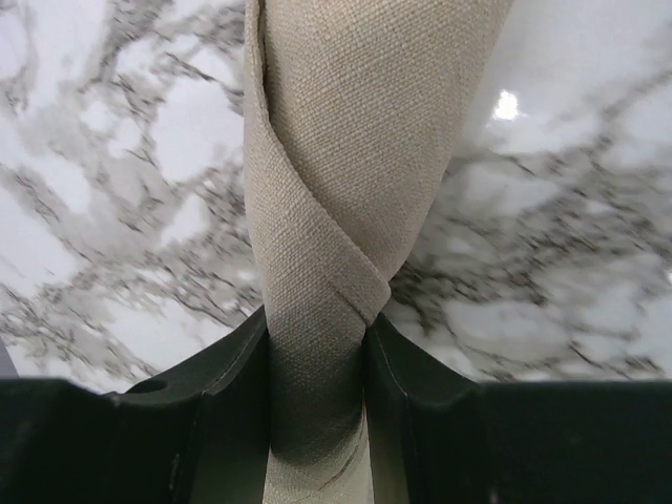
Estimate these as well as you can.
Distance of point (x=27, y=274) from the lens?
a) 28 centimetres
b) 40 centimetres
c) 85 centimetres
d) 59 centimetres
a) 28 centimetres
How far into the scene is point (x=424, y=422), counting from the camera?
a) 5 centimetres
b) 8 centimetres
a) 5 centimetres
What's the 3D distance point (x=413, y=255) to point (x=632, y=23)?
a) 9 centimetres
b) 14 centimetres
a) 9 centimetres
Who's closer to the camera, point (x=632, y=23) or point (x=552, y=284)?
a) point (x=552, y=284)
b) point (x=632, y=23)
b) point (x=632, y=23)
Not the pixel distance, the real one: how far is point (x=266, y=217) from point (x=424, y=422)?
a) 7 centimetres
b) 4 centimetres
a) 7 centimetres
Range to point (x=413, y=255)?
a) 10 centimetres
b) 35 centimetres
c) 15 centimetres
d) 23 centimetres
c) 15 centimetres
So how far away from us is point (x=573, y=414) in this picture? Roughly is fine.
3 centimetres.
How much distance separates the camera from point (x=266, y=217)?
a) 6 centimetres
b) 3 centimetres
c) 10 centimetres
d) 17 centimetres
c) 10 centimetres
